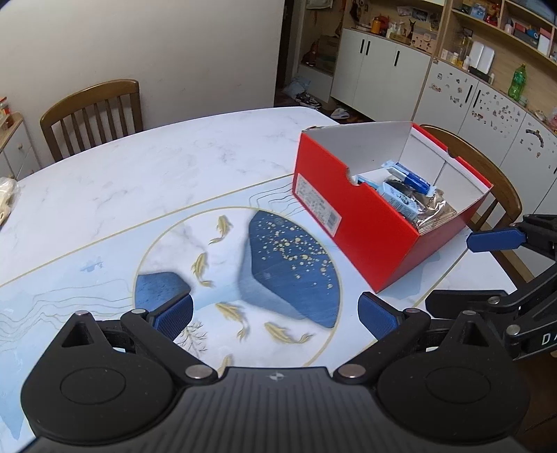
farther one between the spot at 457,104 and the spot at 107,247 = spot at 457,104
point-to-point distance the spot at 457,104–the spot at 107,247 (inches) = 81.8
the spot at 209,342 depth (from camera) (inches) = 9.6
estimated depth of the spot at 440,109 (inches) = 59.4
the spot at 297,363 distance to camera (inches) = 9.4
